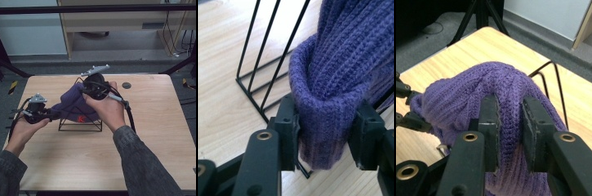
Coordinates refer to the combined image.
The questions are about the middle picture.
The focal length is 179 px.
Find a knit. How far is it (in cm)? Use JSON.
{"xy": [326, 122], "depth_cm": 8.1}
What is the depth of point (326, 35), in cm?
8.6
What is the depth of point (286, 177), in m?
0.19
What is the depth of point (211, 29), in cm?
30.2
